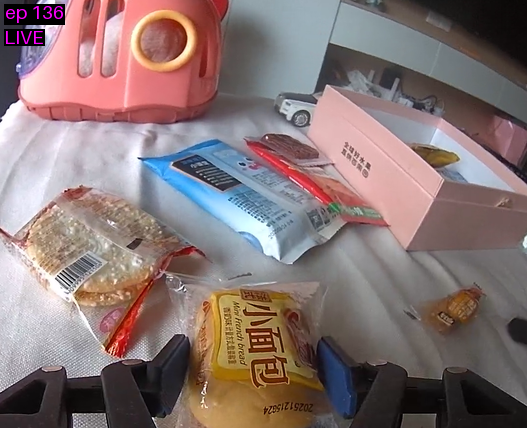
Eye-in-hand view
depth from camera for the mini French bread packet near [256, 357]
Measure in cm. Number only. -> 11.5
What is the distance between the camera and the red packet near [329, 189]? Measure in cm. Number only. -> 29.0
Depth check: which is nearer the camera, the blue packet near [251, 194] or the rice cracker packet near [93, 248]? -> rice cracker packet
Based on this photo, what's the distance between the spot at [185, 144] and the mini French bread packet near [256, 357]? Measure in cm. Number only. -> 24.6
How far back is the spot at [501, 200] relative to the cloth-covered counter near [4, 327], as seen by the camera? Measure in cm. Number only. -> 14.8
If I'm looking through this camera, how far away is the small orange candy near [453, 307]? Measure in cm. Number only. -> 21.1
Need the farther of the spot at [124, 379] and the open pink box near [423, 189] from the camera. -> open pink box near [423, 189]
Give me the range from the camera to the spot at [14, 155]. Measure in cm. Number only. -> 25.3
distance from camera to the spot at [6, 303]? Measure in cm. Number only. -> 14.8
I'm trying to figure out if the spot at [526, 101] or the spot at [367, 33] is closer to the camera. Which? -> spot at [367, 33]
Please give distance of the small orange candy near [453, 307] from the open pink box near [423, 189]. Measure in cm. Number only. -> 9.1
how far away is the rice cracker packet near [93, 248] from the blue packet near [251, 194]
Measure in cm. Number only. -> 11.6
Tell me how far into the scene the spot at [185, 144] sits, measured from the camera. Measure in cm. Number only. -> 32.5
